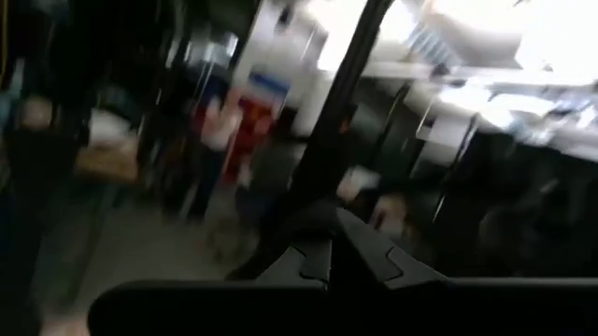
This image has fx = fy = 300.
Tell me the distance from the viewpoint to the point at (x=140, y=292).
0.035 m
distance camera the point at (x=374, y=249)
0.072 m
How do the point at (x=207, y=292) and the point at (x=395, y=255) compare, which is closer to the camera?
the point at (x=207, y=292)
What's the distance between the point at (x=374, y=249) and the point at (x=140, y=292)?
0.052 m
